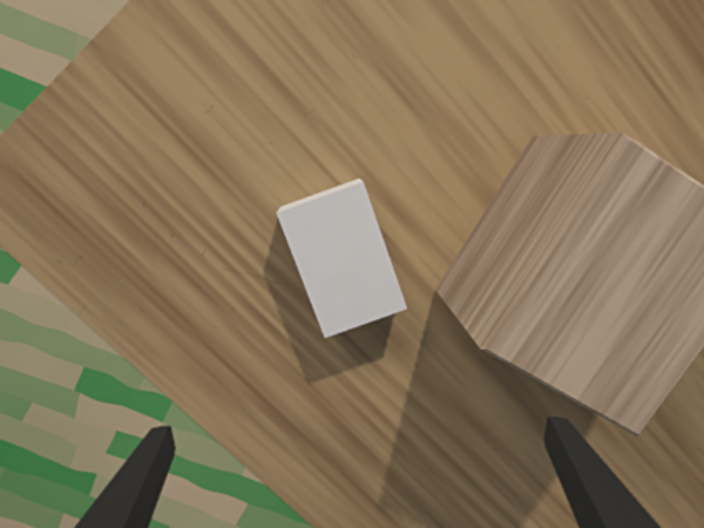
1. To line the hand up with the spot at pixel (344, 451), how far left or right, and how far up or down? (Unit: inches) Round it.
Lining the jaws up with the spot at pixel (344, 451) requires a translation of 0 inches left and 4 inches down.
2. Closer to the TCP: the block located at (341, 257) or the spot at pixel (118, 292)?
Comparing the block located at (341, 257) with the spot at pixel (118, 292), the fingertips are nearer to the block located at (341, 257).
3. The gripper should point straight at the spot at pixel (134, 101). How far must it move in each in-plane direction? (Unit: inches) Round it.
In the wrist camera view, aligning the jaws with the spot at pixel (134, 101) takes a move of 3 inches left and 2 inches up.
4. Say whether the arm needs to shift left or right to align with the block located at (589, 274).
Relative to the end effector, the block located at (589, 274) falls on the right.
